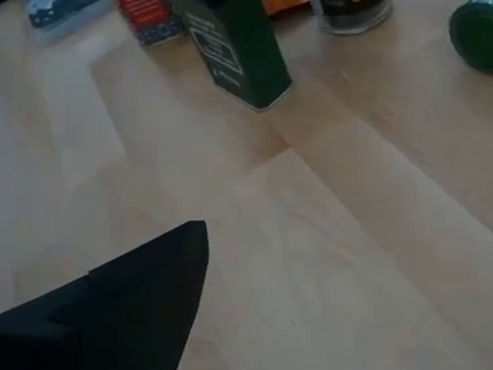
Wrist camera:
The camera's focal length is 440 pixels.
Question: Operator question: how far should I jog the arm left/right and up/down to center on the box near (227, 30)?
Options: 56mm left, 41mm down | 56mm right, 41mm up | 56mm right, 41mm down | 56mm left, 41mm up
Answer: 56mm left, 41mm up

Question: How far ahead of the fingertips, along the gripper's axis, is the box near (227, 30)?
Options: 149mm | 93mm
Answer: 149mm

